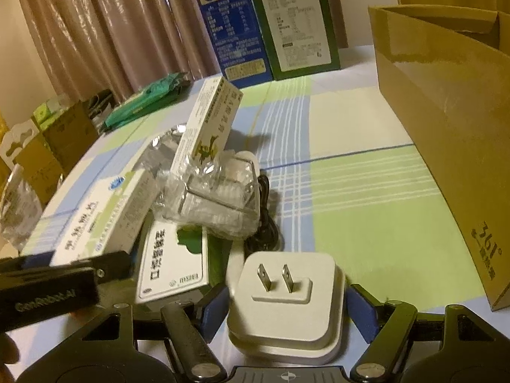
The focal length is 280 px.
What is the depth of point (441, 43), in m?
0.13
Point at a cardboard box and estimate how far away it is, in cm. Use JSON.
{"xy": [183, 263], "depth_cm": 17.8}
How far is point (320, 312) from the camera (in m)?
0.12
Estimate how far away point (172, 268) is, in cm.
17.7
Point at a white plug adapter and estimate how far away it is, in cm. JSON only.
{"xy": [285, 314], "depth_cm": 11.9}
